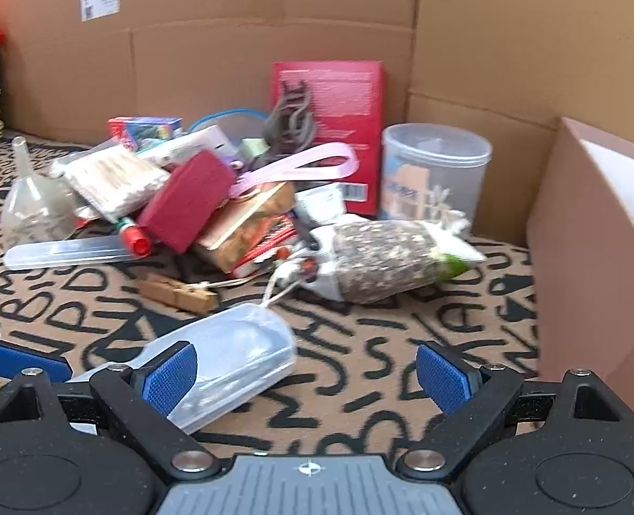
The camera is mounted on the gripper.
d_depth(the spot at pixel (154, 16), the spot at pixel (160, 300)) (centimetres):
11.6
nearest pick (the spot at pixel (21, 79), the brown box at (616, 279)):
brown box at (616, 279)
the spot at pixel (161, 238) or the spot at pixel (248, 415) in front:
spot at pixel (248, 415)
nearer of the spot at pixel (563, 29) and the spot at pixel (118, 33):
spot at pixel (563, 29)
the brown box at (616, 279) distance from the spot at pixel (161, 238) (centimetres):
26.2
